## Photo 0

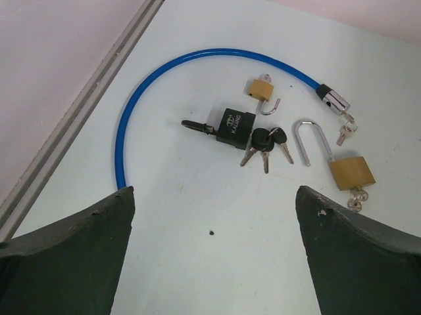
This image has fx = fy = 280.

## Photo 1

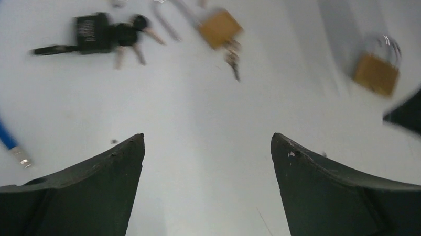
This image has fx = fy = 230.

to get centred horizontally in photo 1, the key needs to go right.
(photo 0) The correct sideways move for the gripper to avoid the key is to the left.
